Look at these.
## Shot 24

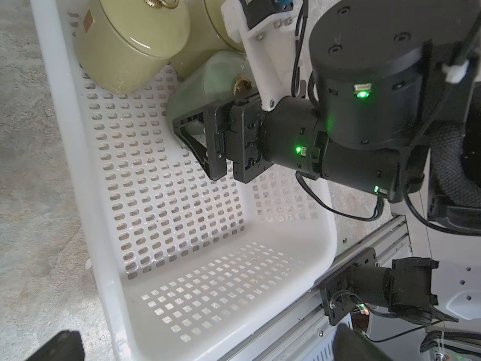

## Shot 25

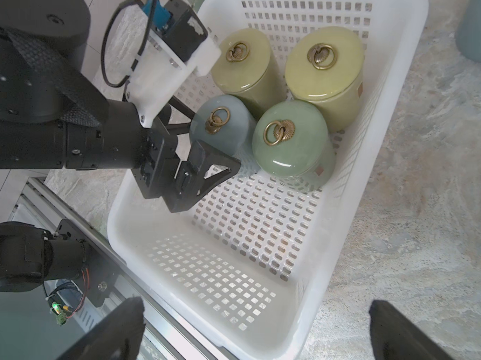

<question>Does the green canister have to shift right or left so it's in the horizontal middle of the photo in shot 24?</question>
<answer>right</answer>
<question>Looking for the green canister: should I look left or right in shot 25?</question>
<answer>right</answer>
